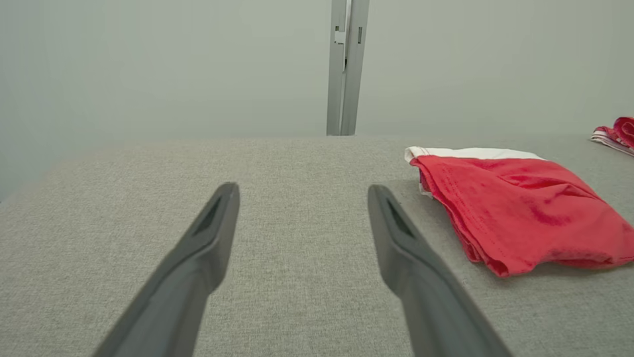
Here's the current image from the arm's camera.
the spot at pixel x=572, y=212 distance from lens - 29cm
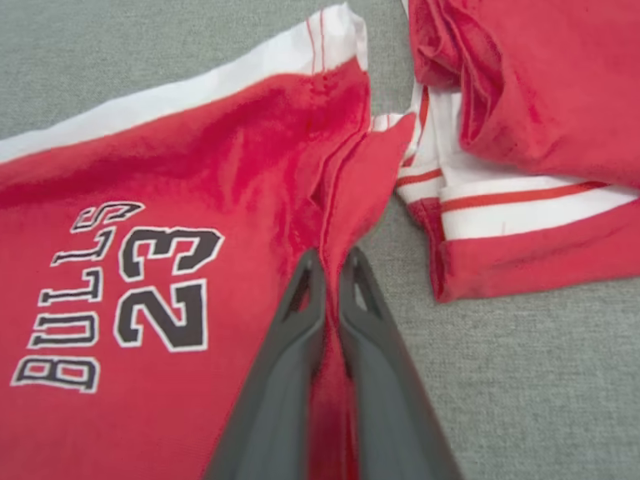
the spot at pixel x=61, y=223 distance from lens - 14cm
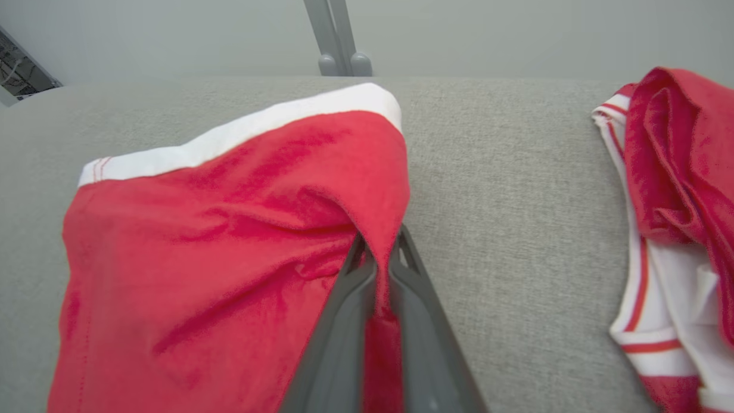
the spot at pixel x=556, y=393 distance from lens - 11cm
